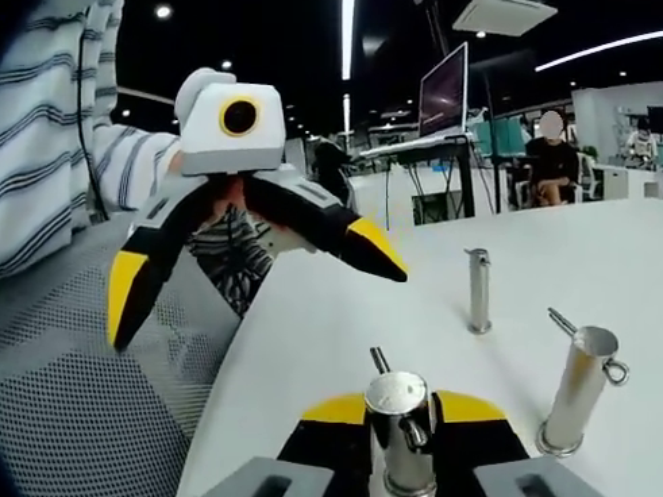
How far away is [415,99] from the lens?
4.69 m

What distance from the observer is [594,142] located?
3398 mm

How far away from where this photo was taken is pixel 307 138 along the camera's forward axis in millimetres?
5200

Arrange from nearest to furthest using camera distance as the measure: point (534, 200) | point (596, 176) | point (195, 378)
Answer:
point (195, 378)
point (534, 200)
point (596, 176)

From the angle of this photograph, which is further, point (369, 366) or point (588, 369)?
point (369, 366)

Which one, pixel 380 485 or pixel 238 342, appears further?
pixel 238 342

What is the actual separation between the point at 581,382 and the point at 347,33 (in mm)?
3547

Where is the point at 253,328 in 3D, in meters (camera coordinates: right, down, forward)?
(-0.082, 0.079, 0.276)

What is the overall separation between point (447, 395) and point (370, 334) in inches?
5.27

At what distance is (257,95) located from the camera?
6.54 inches

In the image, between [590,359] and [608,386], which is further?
[608,386]

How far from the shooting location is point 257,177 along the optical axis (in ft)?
0.67

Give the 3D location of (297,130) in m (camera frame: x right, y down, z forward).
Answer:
(-0.721, -2.263, 5.188)

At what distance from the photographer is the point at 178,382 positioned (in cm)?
20.3

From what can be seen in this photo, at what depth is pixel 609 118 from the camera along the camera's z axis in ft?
9.66

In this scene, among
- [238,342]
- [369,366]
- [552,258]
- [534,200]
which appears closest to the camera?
[369,366]

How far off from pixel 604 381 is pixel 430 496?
87 millimetres

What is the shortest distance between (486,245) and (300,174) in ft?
0.95

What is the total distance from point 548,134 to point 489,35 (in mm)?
2219

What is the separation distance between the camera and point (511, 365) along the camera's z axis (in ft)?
0.47

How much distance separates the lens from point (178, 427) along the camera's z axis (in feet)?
0.56

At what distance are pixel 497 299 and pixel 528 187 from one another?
2251 millimetres

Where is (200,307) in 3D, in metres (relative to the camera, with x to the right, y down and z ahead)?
(-0.139, 0.057, 0.272)
